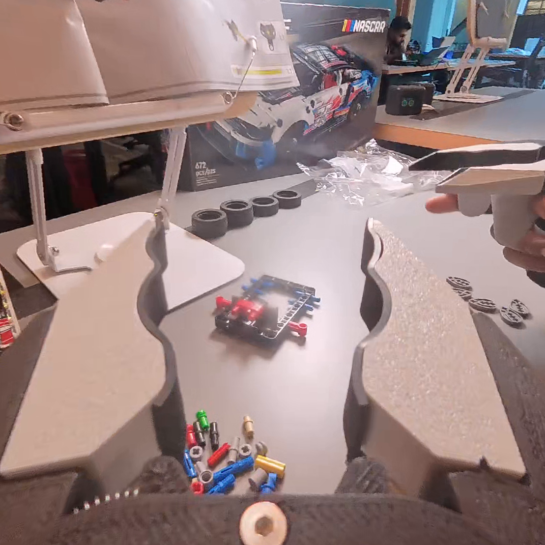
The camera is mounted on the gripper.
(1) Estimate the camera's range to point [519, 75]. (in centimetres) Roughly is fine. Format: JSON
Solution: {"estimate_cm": 485}
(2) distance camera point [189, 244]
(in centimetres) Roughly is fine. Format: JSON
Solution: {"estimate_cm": 45}
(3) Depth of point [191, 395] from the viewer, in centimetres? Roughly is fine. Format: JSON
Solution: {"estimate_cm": 27}
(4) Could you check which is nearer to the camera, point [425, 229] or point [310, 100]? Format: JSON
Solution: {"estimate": "point [425, 229]"}
